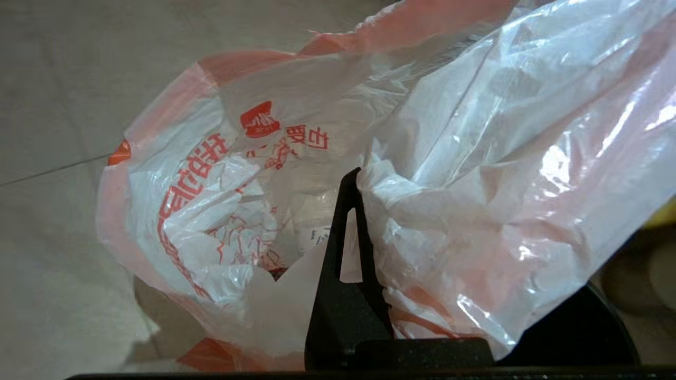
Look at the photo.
How far into the scene is the surface at (17,36), counting from the camera (cm)?
=> 64.1
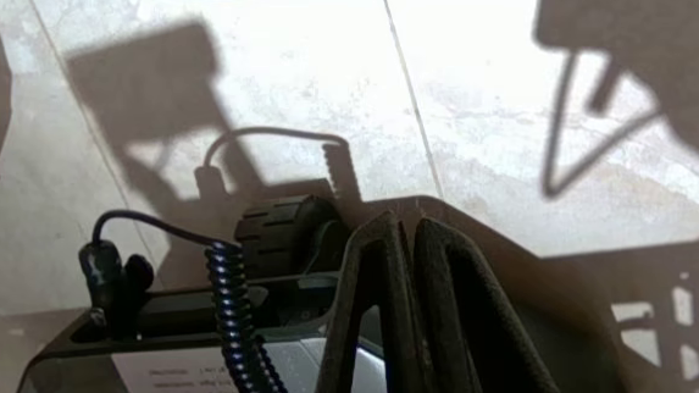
How far into the scene is the surface at (23,139), counting from the camera (cm)?
=> 76.6
